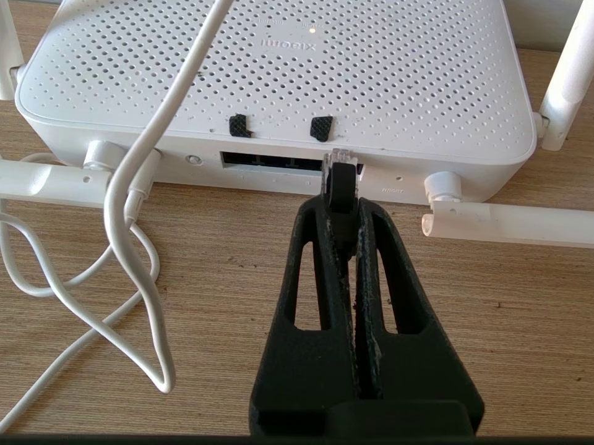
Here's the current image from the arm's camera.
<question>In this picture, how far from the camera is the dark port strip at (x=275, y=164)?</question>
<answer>approx. 7.4 in</answer>
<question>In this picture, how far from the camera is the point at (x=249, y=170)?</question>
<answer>approx. 7.4 in</answer>
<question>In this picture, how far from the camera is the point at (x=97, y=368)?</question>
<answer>approx. 6.5 in</answer>
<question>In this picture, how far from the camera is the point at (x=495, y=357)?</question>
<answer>approx. 6.6 in</answer>
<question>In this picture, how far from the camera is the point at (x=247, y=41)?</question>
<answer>approx. 7.8 in</answer>
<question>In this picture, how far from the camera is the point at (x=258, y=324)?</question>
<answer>approx. 6.8 in</answer>
